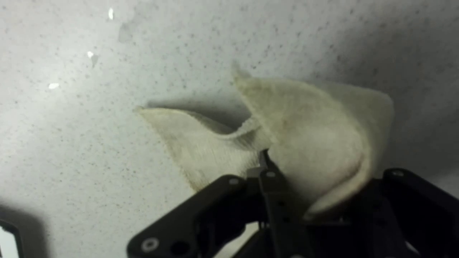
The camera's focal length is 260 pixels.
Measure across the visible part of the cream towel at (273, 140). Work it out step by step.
Real size ≈ 14.0 cm
Opposite edges: (139, 112), (377, 162)
Size in the image = √((377 - 139)² + (162 - 112)²) = 243 px
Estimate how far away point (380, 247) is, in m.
0.07
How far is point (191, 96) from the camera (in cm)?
16.4
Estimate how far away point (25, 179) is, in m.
0.22
